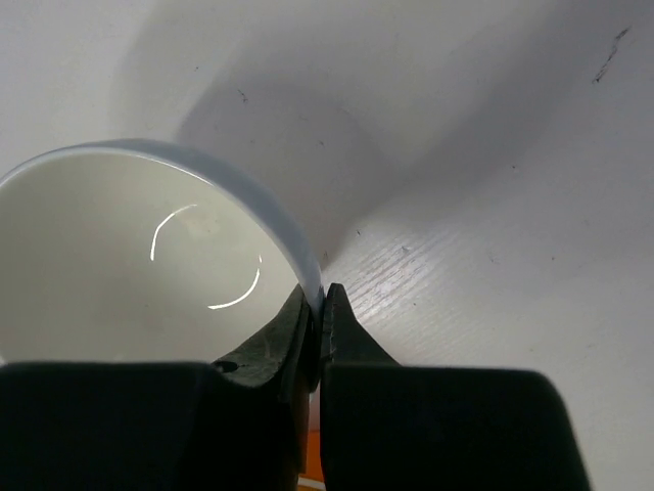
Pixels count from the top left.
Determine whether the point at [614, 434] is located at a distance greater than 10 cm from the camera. Yes.
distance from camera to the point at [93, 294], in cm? Roughly 16.2 cm from the viewpoint.
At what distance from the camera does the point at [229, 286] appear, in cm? About 18.1 cm.
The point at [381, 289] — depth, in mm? It's about 189 mm away.
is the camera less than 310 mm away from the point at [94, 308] Yes.
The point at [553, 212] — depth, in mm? 160 mm.
